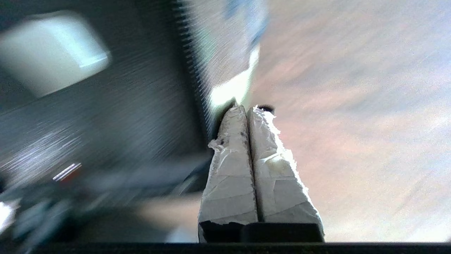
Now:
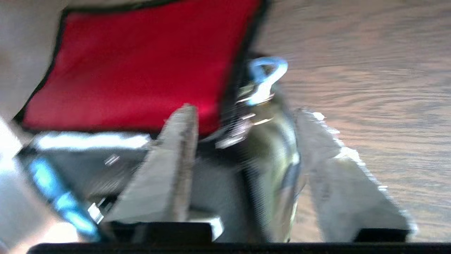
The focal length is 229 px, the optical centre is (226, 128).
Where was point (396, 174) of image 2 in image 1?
[324, 27]
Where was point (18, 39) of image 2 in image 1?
out of view
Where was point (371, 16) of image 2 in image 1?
out of view
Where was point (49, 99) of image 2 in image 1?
out of view
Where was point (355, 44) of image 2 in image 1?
out of view
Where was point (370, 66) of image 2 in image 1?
out of view
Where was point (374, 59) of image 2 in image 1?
out of view
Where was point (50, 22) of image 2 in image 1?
out of view
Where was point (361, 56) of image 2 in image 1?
out of view
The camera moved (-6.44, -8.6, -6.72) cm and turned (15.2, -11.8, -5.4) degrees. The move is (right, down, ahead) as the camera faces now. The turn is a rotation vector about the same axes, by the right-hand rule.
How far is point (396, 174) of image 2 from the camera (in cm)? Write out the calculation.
Same point in image 1: (324, 27)
Lens distortion: small
Without the rotation = (324, 27) rotated by (-15.2, 11.8, 5.4) degrees = (383, 98)
Shift in y = 98 - 174 = -76 px
Pixels from centre = 98 - 128 = -30 px
Depth = (focal length * move down - pixels from centre * move ahead) / shift = (229 * (-8.6) - (-30) * (-6.72)) / (-76) = (-1969.4 - 201.6) / (-76) = -2171 / (-76) = 28.6 cm
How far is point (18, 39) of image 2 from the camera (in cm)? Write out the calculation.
Same point in image 1: out of view, so can't triangulate
Estimated depth ~ 43.0 cm
